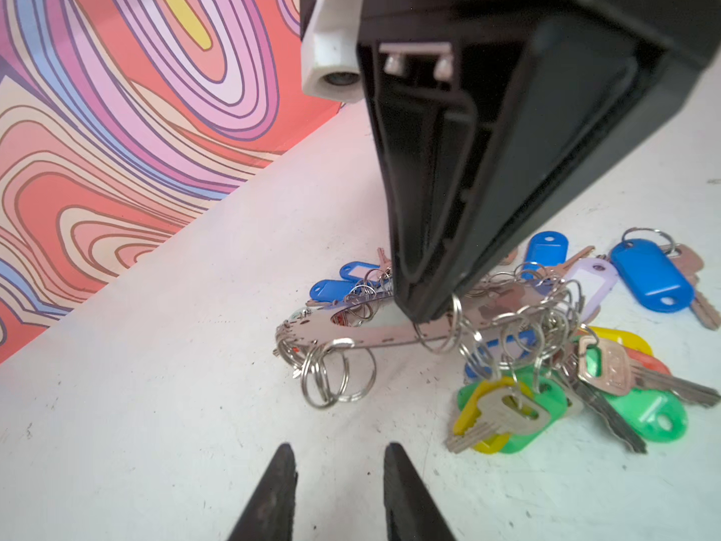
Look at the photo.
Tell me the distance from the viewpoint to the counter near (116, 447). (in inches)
about 9.7 inches
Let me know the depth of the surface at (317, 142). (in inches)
about 21.8 inches
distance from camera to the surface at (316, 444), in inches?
about 7.6 inches
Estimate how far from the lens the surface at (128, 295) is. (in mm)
about 429 millimetres
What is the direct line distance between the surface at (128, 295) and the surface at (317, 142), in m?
about 0.352 metres
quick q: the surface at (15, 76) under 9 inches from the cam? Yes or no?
no
